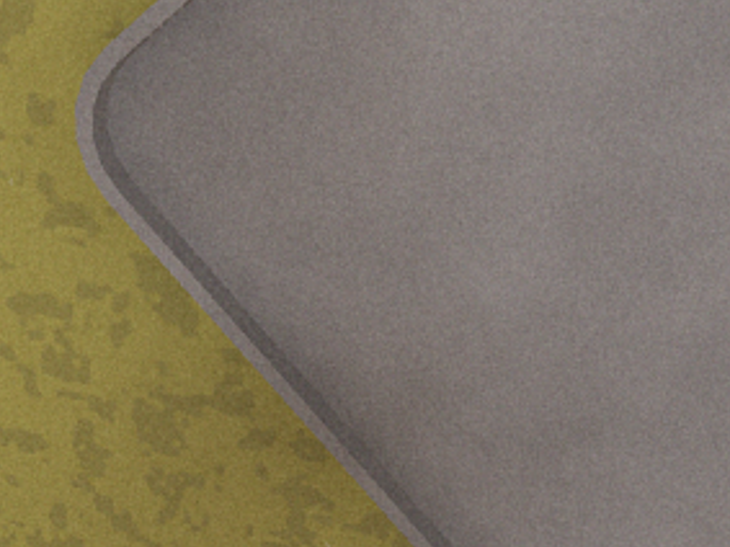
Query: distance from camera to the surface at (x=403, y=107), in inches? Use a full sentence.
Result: Seen from the camera, the surface at (x=403, y=107) lies at a depth of 8.8 inches.
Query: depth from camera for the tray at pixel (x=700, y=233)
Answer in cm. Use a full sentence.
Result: In this image, the depth of the tray at pixel (x=700, y=233) is roughly 22.4 centimetres.
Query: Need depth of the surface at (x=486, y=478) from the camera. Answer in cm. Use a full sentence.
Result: The surface at (x=486, y=478) appears at a camera distance of 26.0 centimetres.
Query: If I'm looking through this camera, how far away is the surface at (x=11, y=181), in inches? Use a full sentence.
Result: From the viewpoint of this photo, the surface at (x=11, y=181) is 10.0 inches away.
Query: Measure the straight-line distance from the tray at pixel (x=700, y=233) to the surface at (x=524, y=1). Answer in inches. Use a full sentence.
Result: In the real scene, the tray at pixel (x=700, y=233) and the surface at (x=524, y=1) are separated by 2.4 inches, point to point.
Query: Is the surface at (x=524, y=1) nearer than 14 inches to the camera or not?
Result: Yes.
